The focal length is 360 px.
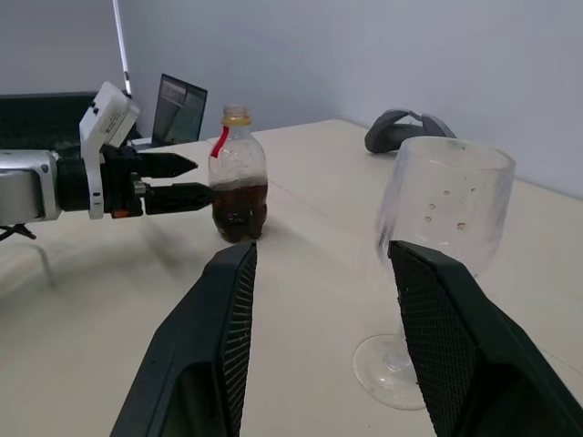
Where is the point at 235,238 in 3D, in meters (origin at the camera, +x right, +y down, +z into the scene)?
(-0.061, 0.021, 0.412)

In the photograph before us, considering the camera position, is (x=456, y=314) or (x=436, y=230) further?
(x=436, y=230)

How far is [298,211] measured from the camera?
1.613 ft

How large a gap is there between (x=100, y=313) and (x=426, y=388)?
12.36 inches

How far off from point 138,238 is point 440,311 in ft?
1.312

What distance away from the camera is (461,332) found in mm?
63

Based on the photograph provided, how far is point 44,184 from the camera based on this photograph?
0.953 ft

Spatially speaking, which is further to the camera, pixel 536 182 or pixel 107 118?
pixel 536 182

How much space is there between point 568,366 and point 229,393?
1.110ft

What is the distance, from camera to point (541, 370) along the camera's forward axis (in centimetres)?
5.9

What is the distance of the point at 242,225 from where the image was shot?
1.330ft

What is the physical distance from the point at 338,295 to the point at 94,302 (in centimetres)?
23.0

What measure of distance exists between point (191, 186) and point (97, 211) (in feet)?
0.303

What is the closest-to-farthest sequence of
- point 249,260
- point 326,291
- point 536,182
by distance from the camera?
point 249,260, point 326,291, point 536,182

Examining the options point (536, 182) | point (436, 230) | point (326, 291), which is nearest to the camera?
point (436, 230)

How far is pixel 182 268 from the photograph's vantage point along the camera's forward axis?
37.4 cm

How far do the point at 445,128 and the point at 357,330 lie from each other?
16.68 inches

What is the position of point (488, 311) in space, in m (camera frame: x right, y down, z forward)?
(0.037, 0.017, 0.065)

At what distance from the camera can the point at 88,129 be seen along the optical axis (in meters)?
0.291

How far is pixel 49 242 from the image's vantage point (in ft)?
1.304

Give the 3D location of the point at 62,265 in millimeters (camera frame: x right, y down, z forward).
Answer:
(-236, 46, 367)

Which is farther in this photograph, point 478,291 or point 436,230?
point 436,230

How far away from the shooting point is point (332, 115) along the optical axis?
0.920 m
